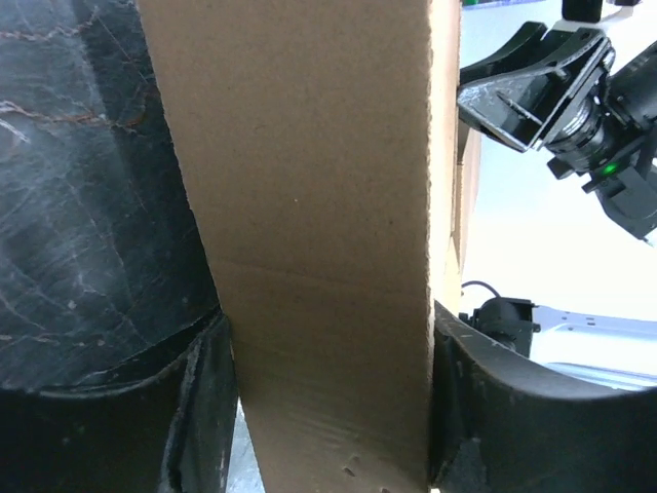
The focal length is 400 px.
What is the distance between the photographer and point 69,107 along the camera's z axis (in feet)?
0.317

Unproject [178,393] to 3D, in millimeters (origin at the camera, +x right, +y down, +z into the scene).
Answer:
(-29, 27, 73)

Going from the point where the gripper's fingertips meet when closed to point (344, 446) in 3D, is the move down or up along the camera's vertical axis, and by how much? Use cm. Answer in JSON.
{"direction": "down", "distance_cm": 3.7}

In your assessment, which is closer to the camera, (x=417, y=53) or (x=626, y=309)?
(x=417, y=53)

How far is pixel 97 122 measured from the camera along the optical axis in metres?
0.104

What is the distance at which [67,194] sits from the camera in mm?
98

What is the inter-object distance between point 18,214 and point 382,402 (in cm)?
9.5

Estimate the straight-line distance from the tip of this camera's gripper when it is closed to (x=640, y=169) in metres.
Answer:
0.373

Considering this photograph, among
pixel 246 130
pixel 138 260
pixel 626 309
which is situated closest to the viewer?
pixel 246 130

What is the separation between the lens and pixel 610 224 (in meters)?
0.738

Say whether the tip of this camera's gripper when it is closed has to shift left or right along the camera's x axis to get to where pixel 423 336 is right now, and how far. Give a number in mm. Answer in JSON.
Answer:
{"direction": "right", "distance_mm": 22}

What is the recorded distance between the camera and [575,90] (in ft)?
1.050

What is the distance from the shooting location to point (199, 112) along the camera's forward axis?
86mm

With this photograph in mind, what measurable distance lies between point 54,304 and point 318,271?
2.59 inches

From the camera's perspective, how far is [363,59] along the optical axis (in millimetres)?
70

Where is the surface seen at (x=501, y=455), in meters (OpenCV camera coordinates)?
(0.027, 0.033, 0.064)

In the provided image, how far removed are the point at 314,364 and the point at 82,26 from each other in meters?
0.102

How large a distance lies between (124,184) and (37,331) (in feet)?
0.143

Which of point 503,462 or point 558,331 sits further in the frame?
point 558,331

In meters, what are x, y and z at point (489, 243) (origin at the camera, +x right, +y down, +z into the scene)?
(0.317, -0.007, 0.825)

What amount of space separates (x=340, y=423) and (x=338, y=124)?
0.079m

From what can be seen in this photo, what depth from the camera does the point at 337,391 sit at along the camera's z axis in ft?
0.346

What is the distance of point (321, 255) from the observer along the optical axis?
0.090m

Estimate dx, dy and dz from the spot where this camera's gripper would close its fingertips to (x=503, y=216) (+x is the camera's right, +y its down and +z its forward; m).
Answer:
(0.335, -0.081, 0.643)

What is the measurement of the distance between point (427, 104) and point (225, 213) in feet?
0.170

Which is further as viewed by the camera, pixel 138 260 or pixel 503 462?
pixel 138 260

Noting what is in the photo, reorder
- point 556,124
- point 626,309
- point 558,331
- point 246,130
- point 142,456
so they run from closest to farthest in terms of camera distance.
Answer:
1. point 142,456
2. point 246,130
3. point 556,124
4. point 558,331
5. point 626,309
